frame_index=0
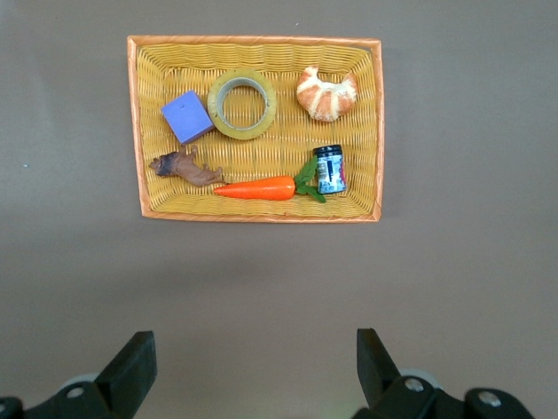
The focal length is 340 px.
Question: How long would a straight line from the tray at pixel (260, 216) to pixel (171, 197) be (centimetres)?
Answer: 16.4

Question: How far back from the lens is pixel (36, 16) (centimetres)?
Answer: 58.1

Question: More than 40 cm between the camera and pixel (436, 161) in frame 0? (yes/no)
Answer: yes

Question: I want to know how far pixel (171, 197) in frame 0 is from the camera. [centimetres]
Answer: 60.0

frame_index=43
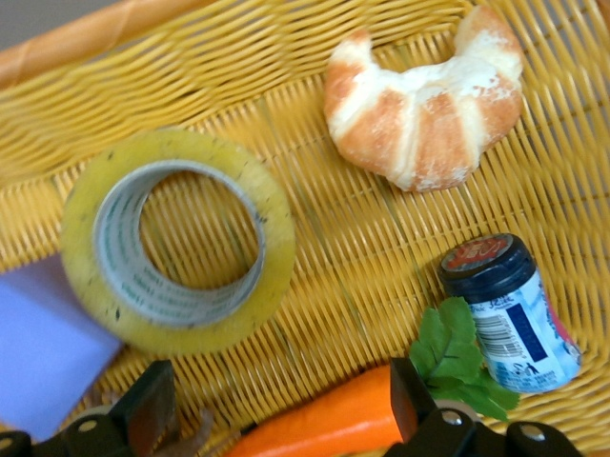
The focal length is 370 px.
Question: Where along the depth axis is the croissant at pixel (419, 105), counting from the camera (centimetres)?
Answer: 17.3

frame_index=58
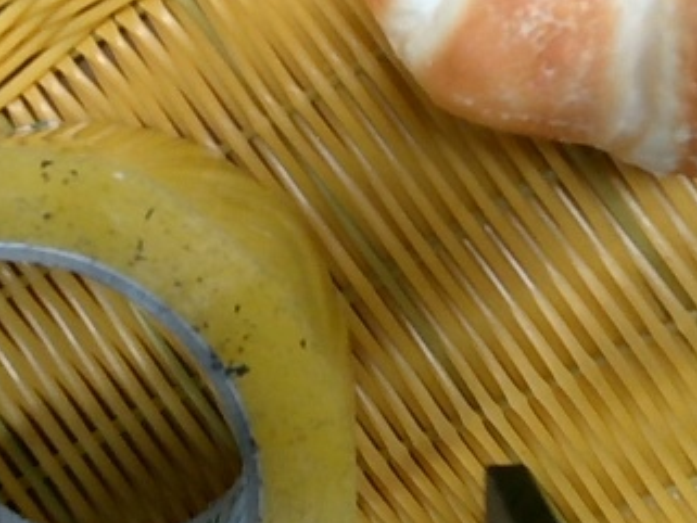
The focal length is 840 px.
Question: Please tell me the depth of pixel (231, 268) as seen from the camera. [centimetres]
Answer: 12.7

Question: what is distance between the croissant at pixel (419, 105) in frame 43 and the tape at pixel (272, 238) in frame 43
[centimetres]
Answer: 9.4

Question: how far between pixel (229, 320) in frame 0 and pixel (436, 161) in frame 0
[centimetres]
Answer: 48.2

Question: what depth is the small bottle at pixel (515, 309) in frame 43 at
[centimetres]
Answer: 18.8

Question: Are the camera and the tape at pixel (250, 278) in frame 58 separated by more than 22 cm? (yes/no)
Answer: no

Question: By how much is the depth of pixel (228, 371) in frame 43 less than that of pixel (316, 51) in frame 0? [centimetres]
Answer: 29.9

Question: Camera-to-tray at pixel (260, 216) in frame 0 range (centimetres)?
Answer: 56.7

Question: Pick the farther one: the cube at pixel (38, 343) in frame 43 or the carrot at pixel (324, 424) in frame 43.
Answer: carrot

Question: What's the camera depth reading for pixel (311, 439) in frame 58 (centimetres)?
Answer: 13.4

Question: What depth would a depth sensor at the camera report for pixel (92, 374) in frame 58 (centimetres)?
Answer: 18.5

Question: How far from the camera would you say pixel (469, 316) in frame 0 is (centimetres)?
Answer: 65.2

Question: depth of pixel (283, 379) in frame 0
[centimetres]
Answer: 66.8

